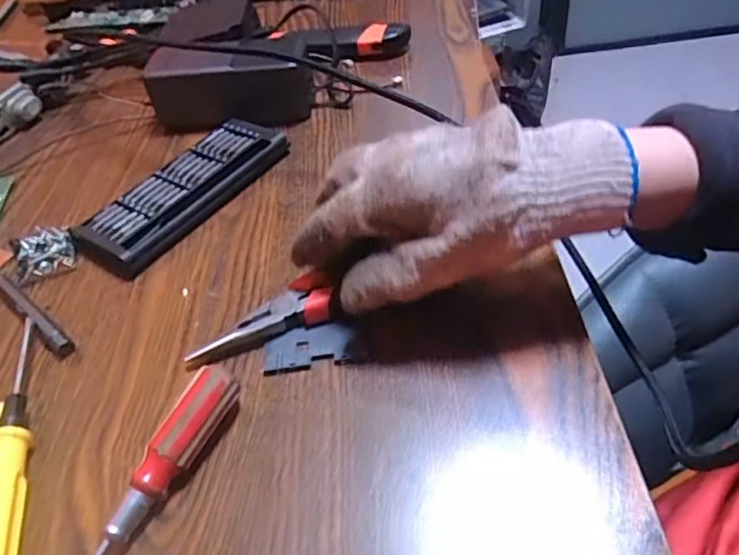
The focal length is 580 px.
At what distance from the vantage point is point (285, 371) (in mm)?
308

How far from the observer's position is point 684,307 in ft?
1.67

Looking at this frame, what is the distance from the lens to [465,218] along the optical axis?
0.26 meters

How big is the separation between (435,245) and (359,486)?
11.4 centimetres

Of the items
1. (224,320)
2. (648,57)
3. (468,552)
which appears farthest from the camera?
(648,57)

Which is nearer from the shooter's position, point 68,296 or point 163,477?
point 163,477

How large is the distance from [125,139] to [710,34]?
77.14 inches

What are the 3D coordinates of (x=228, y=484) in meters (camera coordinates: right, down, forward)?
(-0.065, 0.095, 0.269)

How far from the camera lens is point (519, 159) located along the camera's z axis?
26.2 cm

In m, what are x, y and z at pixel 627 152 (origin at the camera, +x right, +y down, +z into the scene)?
(0.116, -0.056, 0.262)

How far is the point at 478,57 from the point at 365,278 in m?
0.35

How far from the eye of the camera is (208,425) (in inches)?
10.74

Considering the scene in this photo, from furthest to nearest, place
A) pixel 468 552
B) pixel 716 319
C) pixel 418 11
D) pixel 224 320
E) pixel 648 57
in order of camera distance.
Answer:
1. pixel 648 57
2. pixel 418 11
3. pixel 716 319
4. pixel 224 320
5. pixel 468 552

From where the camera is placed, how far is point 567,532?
9.45 inches

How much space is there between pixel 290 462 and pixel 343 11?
547 millimetres

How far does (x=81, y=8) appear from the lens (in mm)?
657

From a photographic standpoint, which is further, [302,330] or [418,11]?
[418,11]

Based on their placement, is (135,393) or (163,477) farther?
(135,393)

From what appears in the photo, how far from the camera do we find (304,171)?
43.7cm

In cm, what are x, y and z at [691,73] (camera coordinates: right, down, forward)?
(109.8, -69.5, 199.5)

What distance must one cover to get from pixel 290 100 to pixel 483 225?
28.7 cm

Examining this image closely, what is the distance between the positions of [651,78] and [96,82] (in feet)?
6.25

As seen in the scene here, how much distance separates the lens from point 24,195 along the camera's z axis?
0.45m
